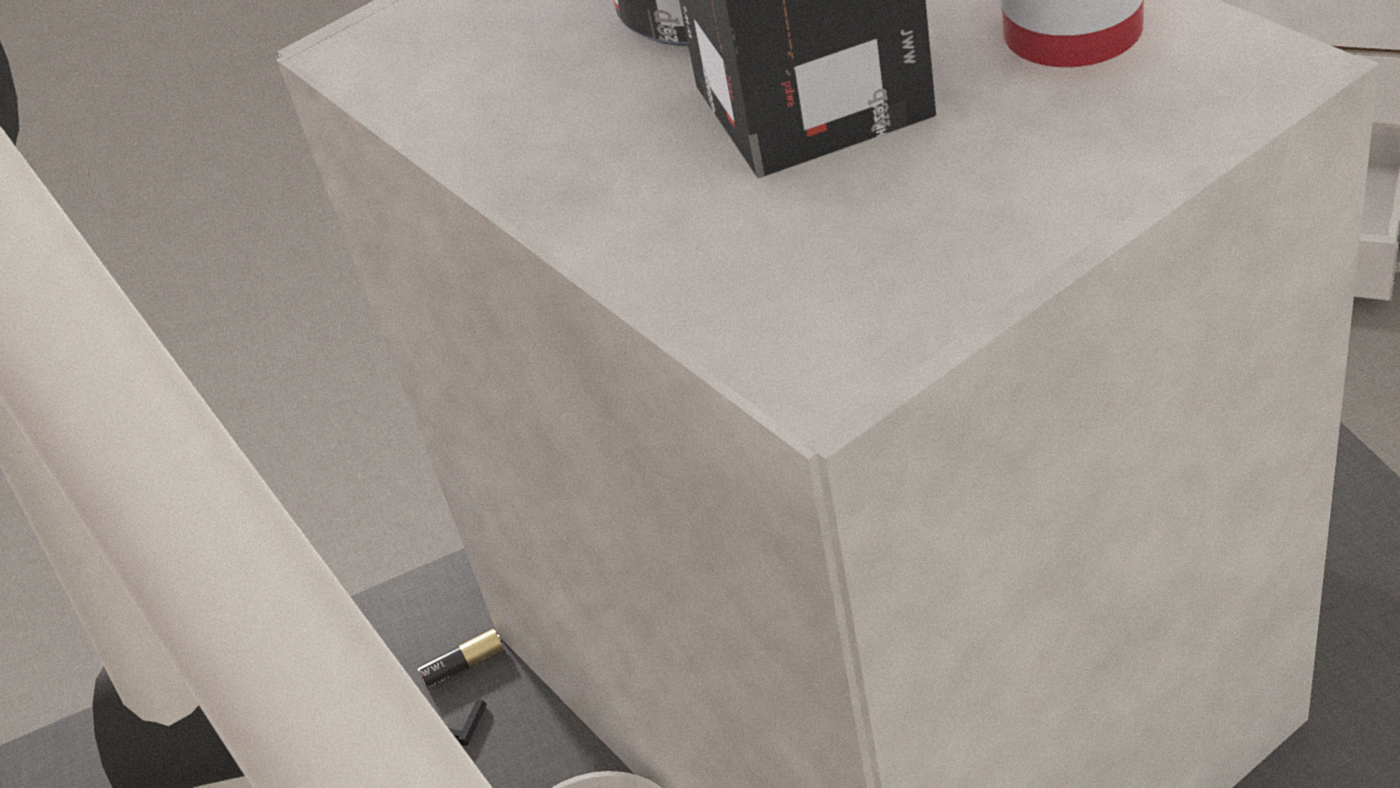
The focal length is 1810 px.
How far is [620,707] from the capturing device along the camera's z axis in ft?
3.114

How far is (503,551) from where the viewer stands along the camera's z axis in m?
0.969

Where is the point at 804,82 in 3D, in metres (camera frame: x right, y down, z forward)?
(0.039, -0.115, 0.668)

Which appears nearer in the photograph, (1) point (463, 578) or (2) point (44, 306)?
(2) point (44, 306)

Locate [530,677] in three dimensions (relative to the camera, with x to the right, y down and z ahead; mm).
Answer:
(-100, 167, 1066)

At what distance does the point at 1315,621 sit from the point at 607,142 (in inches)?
17.35

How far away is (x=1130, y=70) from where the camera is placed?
70.0 cm

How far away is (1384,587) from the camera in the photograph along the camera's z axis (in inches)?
39.81

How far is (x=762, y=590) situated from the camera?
26.74 inches

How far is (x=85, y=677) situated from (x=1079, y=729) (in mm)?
1718

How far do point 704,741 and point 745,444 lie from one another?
28.2 centimetres

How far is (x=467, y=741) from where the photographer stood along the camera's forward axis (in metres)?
1.034

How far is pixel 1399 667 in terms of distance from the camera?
97.2 cm

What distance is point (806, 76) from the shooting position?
667 millimetres

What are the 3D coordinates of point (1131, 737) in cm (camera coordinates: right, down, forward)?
(19.7, 15.7, 82.7)

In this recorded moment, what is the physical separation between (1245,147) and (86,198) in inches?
104.03

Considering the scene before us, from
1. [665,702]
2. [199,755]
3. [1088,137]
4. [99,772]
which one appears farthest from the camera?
[99,772]

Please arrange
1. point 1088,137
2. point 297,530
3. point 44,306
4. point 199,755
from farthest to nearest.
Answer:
point 199,755 → point 1088,137 → point 44,306 → point 297,530

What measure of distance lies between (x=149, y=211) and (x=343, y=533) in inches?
34.69

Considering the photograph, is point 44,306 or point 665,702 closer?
point 44,306

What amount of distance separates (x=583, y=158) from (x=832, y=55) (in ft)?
0.371

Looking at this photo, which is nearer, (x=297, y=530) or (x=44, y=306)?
(x=297, y=530)

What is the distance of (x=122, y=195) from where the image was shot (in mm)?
2980
